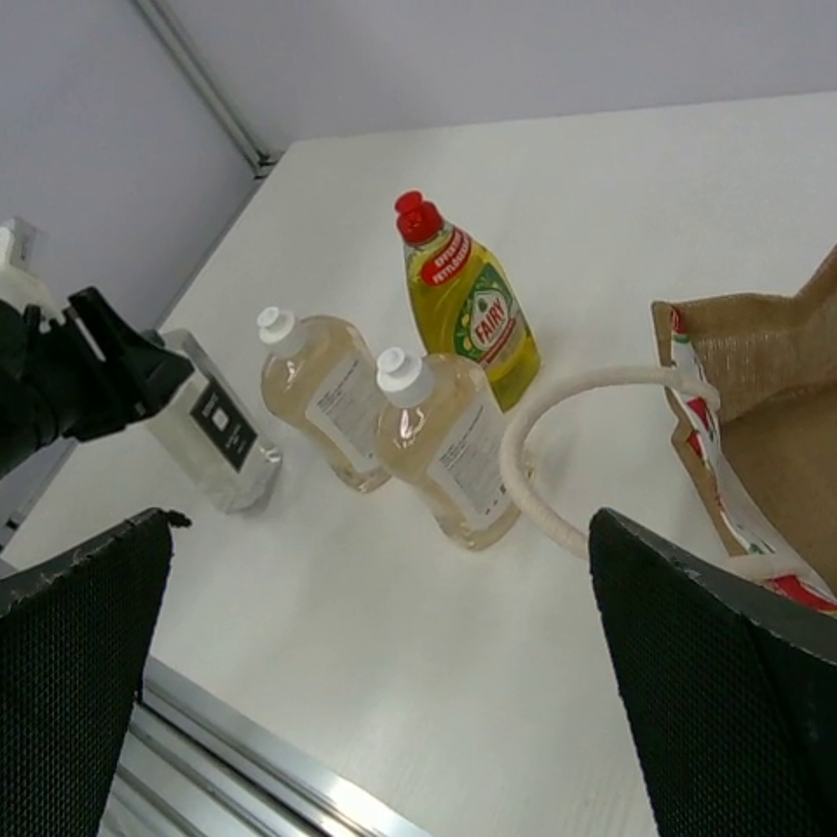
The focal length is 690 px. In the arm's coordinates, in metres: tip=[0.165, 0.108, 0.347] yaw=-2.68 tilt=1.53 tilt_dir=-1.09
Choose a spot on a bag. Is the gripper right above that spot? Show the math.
Bag: at (818, 457)
Where the gripper would land: (628, 781)
Gap right in the picture ≈ 0.159 m
Gap up in the picture ≈ 0.177 m
Picture right, in the arm's axes = (cos(yaw), sin(yaw)) = (cos(-2.68), sin(-2.68)) = (-0.895, -0.445)
Picture up, in the arm's axes = (-sin(yaw), cos(yaw)) = (0.445, -0.895)
Move = gap right × picture right + gap up × picture up = 0.159 × (-0.895, -0.445) + 0.177 × (0.445, -0.895) = (-0.064, -0.229) m
New position = tip + move = (0.165, 0.108) + (-0.064, -0.229) = (0.101, -0.121) m
Distance to move = √((-0.064)² + (-0.229)²) = 0.238 m
Lined up (within 0.02 m)? 0.238 ≥ 0.02, so no
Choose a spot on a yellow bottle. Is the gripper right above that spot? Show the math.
Yellow bottle: at (469, 314)
Where the gripper would land: (628, 781)
Gap right in the picture ≈ -0.038 m
Gap up in the picture ≈ 0.300 m
Picture right, in the arm's axes = (cos(yaw), sin(yaw)) = (cos(-2.68), sin(-2.68)) = (-0.895, -0.445)
Picture up, in the arm's axes = (-sin(yaw), cos(yaw)) = (0.445, -0.895)
Move = gap right × picture right + gap up × picture up = -0.038 × (-0.895, -0.445) + 0.300 × (0.445, -0.895) = (0.168, -0.252) m
New position = tip + move = (0.165, 0.108) + (0.168, -0.252) = (0.333, -0.144) m
Distance to move = √(0.168² + (-0.252)²) = 0.303 m
Lined up (within 0.02 m)? 0.303 ≥ 0.02, so no
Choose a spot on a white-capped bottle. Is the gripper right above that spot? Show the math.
White-capped bottle: at (442, 417)
Where the gripper would land: (628, 781)
Gap right in the picture ≈ -0.053 m
Gap up in the picture ≈ 0.185 m
Picture right, in the arm's axes = (cos(yaw), sin(yaw)) = (cos(-2.68), sin(-2.68)) = (-0.895, -0.445)
Picture up, in the arm's axes = (-sin(yaw), cos(yaw)) = (0.445, -0.895)
Move = gap right × picture right + gap up × picture up = -0.053 × (-0.895, -0.445) + 0.185 × (0.445, -0.895) = (0.130, -0.142) m
New position = tip + move = (0.165, 0.108) + (0.130, -0.142) = (0.295, -0.034) m
Distance to move = √(0.130² + (-0.142)²) = 0.193 m
Lined up (within 0.02 m)? 0.193 ≥ 0.02, so no
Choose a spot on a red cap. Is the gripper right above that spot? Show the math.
Red cap: at (419, 218)
Where the gripper would land: (628, 781)
Gap right in the picture ≈ -0.043 m
Gap up in the picture ≈ 0.309 m
Picture right, in the arm's axes = (cos(yaw), sin(yaw)) = (cos(-2.68), sin(-2.68)) = (-0.895, -0.445)
Picture up, in the arm's axes = (-sin(yaw), cos(yaw)) = (0.445, -0.895)
Move = gap right × picture right + gap up × picture up = -0.043 × (-0.895, -0.445) + 0.309 × (0.445, -0.895) = (0.176, -0.257) m
New position = tip + move = (0.165, 0.108) + (0.176, -0.257) = (0.341, -0.149) m
Distance to move = √(0.176² + (-0.257)²) = 0.311 m
Lined up (within 0.02 m)? 0.311 ≥ 0.02, so no
